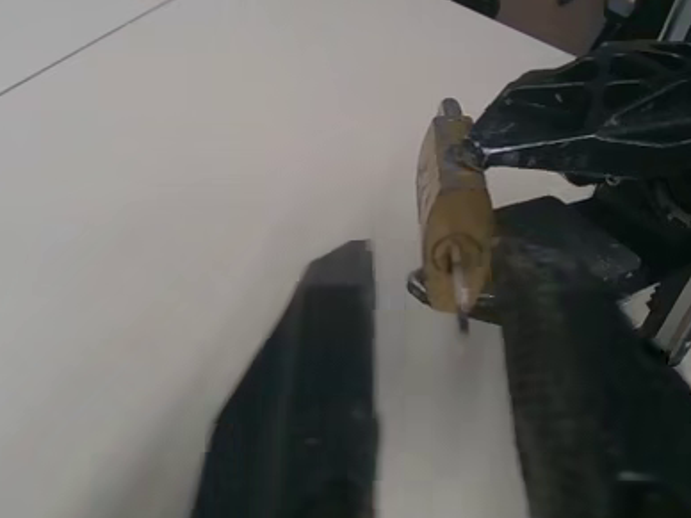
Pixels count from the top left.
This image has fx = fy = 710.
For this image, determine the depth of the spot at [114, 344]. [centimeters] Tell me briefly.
The camera is 23.7cm from the spot at [114, 344].

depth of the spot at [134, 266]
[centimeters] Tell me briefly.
Approximately 26.4cm.

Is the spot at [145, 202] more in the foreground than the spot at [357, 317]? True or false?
False.

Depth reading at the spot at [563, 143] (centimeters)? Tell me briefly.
The camera is 11.5cm from the spot at [563, 143].

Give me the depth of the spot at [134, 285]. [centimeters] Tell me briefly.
It's roughly 25.7cm from the lens.

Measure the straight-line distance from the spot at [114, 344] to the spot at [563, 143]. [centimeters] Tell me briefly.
About 17.2cm.

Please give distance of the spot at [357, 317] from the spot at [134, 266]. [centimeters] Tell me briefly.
They're about 20.0cm apart.

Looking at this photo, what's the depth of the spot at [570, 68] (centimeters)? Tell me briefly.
Its depth is about 12.4cm.

